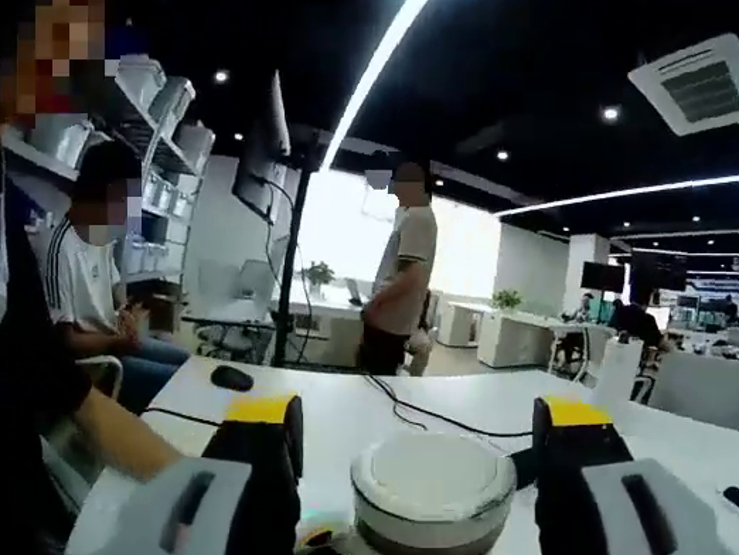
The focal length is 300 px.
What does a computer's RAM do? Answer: It temporarily holds the data and programs the computer is currently using.
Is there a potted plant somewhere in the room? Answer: Yes, there are green plants in the background.
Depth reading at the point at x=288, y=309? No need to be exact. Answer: 0.9 meters.
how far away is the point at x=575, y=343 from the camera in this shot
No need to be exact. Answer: 3.6 meters.
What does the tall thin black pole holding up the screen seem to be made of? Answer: It seems to be made of metal.
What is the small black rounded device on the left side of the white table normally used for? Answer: Moving a computer's pointer
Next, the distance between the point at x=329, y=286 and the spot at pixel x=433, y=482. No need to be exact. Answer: 3.8 meters.
